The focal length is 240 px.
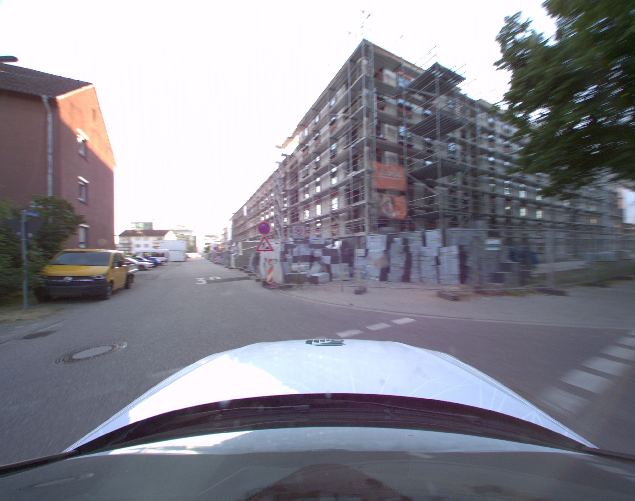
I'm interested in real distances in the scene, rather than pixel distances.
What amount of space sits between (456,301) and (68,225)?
16.1 metres

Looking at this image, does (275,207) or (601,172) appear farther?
(275,207)

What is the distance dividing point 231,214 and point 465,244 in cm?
6381

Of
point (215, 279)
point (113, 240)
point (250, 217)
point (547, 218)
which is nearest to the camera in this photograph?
point (215, 279)

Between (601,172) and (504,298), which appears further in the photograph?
(601,172)

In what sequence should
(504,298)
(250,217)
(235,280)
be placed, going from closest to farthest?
(504,298), (235,280), (250,217)

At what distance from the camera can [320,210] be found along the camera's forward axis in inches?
868

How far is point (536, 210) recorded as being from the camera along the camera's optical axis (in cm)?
2853

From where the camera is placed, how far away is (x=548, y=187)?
36.4ft

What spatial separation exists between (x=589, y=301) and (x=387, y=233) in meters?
10.2

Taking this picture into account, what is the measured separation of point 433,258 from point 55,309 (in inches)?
619

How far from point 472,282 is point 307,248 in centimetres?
898

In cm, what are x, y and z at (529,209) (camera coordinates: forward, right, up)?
(2767, 2415, 460)

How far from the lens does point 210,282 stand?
1513 centimetres

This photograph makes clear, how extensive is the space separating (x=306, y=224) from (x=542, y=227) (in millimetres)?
28985

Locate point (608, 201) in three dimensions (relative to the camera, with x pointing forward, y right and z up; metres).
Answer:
(39.62, 47.72, 7.84)

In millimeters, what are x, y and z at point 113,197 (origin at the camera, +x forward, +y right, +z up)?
(19832, -17373, 4262)

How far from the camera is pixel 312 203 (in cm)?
2351

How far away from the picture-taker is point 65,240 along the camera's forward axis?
1067 cm

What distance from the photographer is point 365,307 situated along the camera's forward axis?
6680 millimetres

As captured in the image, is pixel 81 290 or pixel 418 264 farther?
pixel 418 264

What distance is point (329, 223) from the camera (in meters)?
21.5

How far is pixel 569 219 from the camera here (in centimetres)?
2997
